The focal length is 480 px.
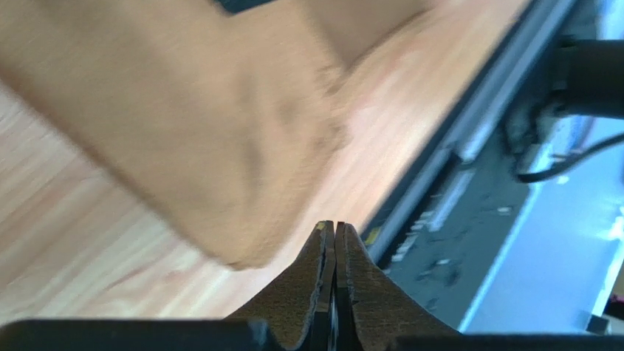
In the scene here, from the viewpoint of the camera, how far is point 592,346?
0.031 metres

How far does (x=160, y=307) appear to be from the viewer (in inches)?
7.12

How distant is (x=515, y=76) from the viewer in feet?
1.138

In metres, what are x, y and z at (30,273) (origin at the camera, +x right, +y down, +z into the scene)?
(-0.084, 0.029, 0.147)

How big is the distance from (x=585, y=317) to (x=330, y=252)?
0.726 m

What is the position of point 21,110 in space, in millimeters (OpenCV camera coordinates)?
(-81, -18, 137)

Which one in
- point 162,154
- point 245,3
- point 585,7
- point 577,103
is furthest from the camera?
point 585,7

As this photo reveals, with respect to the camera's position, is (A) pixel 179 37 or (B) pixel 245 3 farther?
(A) pixel 179 37

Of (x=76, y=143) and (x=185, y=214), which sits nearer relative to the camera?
(x=76, y=143)

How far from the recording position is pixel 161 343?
3.3cm

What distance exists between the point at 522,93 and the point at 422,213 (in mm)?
138

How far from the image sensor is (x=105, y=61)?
5.90 inches

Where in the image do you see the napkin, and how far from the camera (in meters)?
(190,93), 0.172 meters

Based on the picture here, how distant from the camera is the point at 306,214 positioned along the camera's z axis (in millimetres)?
226

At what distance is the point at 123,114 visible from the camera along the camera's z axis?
15.7 cm

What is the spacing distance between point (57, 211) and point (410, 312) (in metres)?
0.117

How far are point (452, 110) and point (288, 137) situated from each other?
0.140m

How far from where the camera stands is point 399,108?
0.260 m
